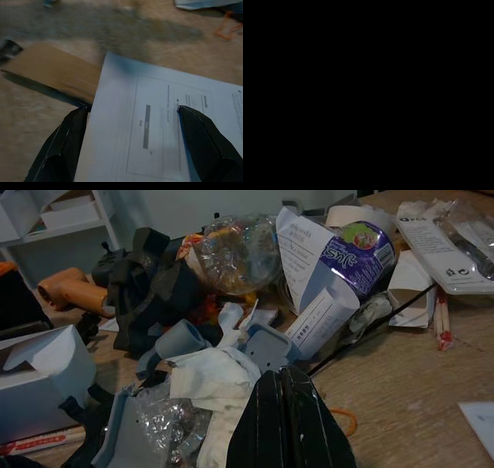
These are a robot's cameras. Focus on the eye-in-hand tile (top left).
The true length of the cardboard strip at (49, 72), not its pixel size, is 0.066 metres.
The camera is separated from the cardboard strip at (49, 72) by 0.114 metres.
